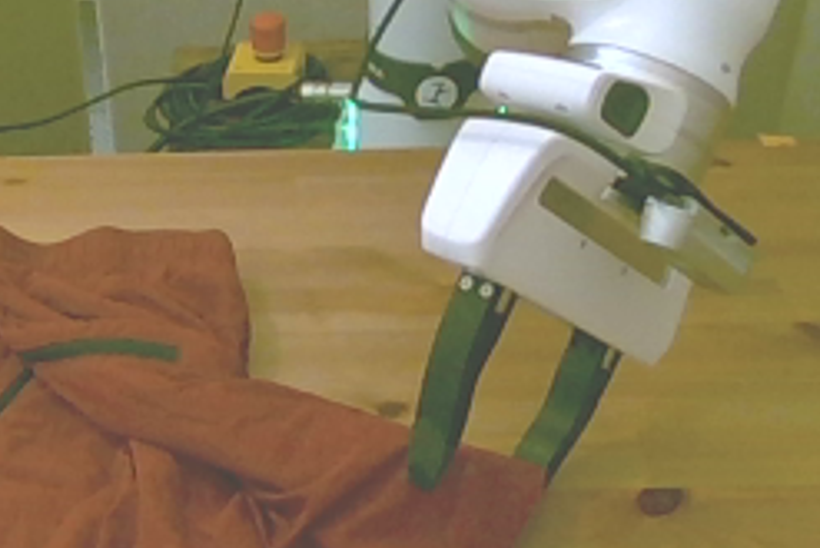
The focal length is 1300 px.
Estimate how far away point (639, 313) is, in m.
0.663
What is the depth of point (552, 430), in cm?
66.4
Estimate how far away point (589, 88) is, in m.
0.563
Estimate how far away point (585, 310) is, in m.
0.629
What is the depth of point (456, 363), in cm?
60.0
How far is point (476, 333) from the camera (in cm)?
59.4
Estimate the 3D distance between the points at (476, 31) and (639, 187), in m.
0.134
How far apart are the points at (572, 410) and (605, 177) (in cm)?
13.2
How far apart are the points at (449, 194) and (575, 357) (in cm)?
14.5
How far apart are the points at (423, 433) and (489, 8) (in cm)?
21.4
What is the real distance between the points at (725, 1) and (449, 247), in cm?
17.8
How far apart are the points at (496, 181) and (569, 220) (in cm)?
5.7
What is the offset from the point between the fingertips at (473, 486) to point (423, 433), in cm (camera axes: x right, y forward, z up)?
-2.9, -3.1, 3.1
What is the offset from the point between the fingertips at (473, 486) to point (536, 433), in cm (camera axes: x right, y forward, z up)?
3.8, 3.1, 2.2
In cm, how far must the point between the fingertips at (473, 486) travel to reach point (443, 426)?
5.6
